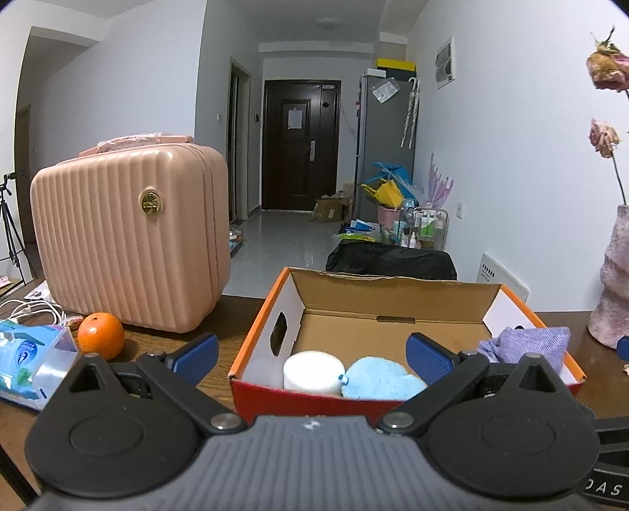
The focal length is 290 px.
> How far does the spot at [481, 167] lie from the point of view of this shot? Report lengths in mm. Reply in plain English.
The z-distance from the camera to the spot at [481, 167] is 1300 mm.
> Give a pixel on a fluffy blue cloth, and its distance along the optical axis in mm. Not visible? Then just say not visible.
[382, 380], 236 mm
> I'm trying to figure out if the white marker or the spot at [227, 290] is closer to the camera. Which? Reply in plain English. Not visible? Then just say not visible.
not visible
